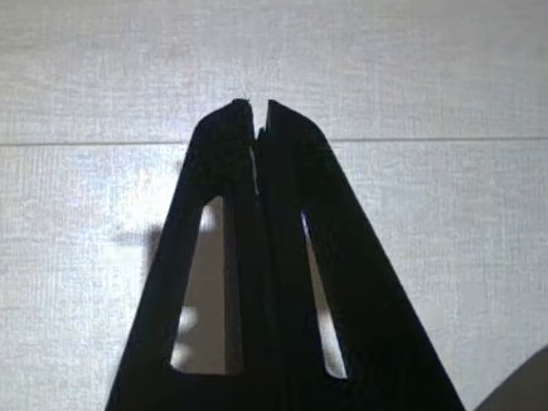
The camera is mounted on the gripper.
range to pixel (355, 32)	61 centimetres.
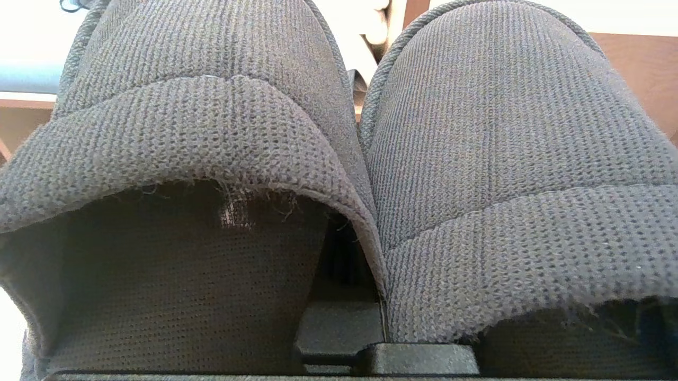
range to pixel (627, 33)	60 centimetres.
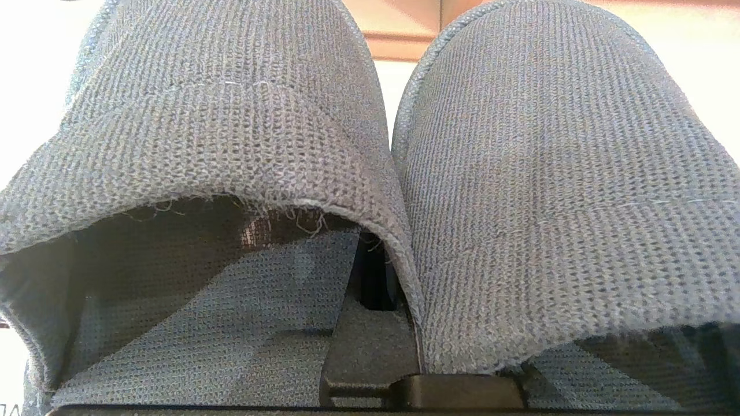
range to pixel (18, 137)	60 centimetres.
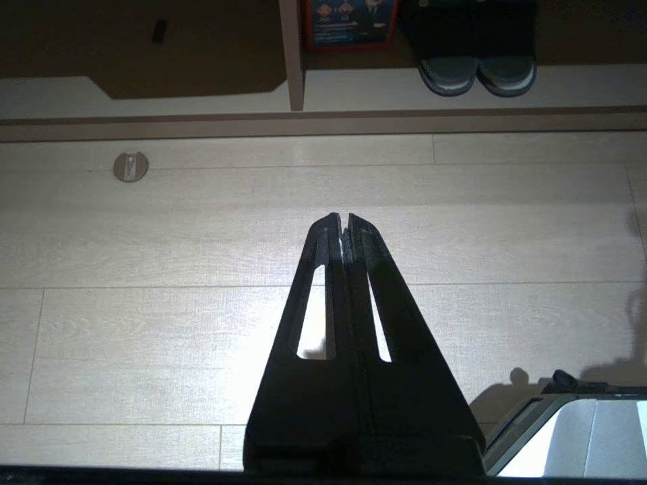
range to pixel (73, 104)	66 centimetres.
